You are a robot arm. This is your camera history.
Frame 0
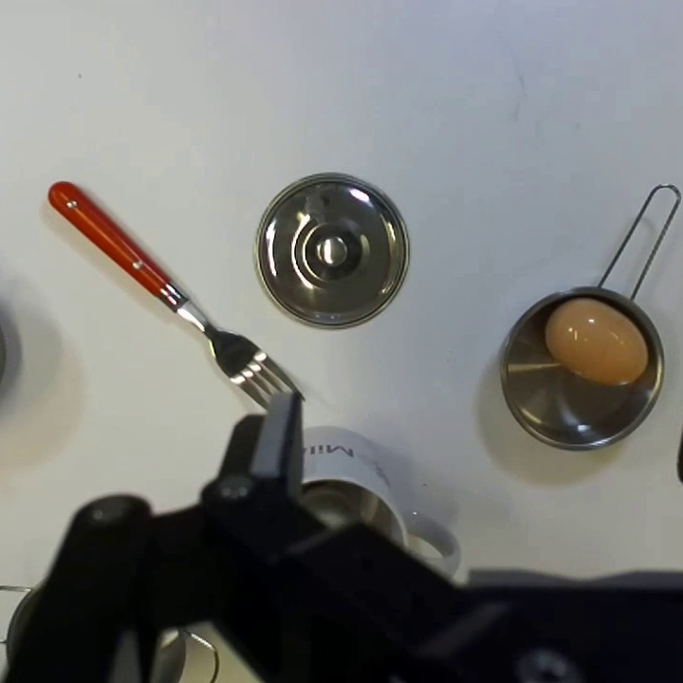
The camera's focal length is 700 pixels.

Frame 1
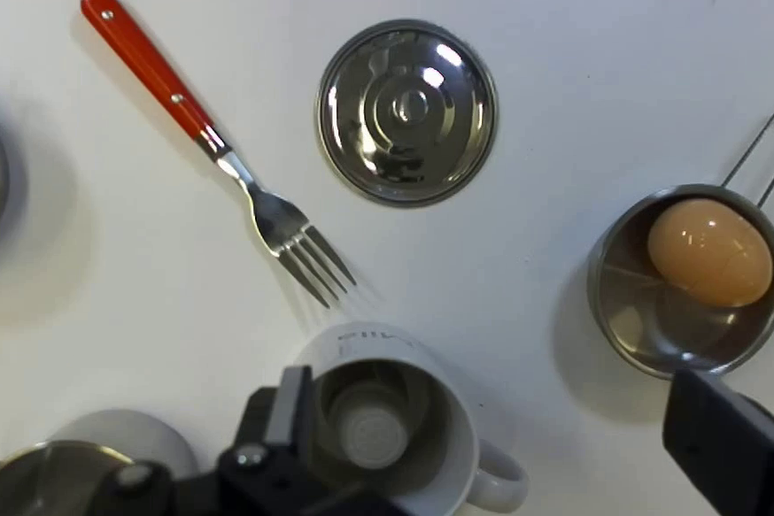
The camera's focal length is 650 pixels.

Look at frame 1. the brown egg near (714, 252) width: 6.1 centimeters
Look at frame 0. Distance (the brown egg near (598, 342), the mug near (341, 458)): 16.2 centimeters
